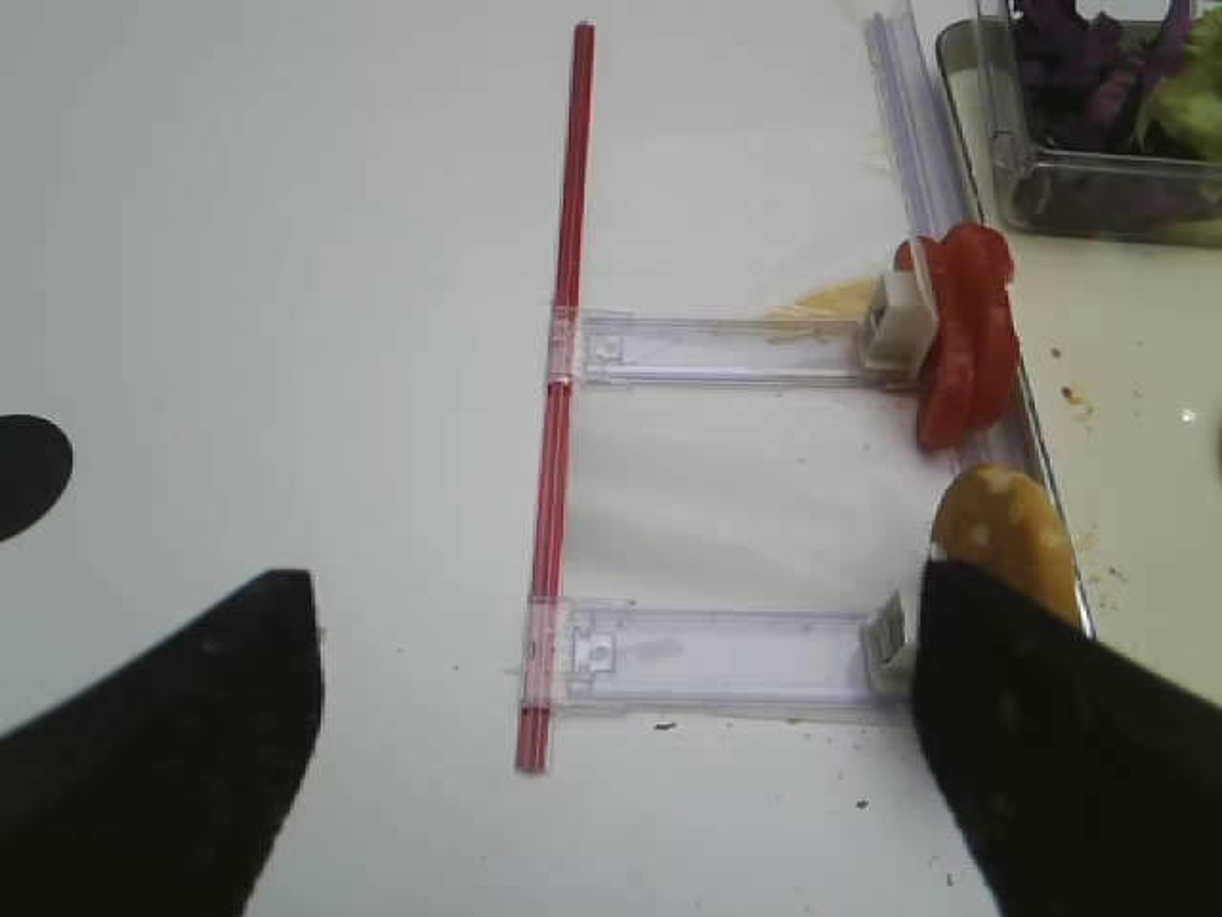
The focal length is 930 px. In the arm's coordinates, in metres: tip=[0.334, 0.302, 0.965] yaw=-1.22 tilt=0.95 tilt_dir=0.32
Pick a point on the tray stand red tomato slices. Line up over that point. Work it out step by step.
Tray stand red tomato slices: at (965, 339)
Spot straight below the gripper: (588, 866)
Offset right in the picture ~ 0.143 m
Offset up in the picture ~ 0.175 m
Picture right, in the arm's axes = (cos(yaw), sin(yaw)) = (cos(-1.22), sin(-1.22)) = (0.344, -0.939)
Picture up, in the arm's axes = (-sin(yaw), cos(yaw)) = (0.939, 0.344)
Move = offset right * picture right + offset up * picture up = 0.143 * (0.344, -0.939) + 0.175 * (0.939, 0.344) = (0.214, -0.074) m
Target = tip + move = (0.334, 0.302) + (0.214, -0.074) = (0.548, 0.228) m
Length of the move = sqrt(0.214**2 + (-0.074)**2) = 0.226 m
Lined up already (within 0.02 m)? 0.226 >= 0.02, so no
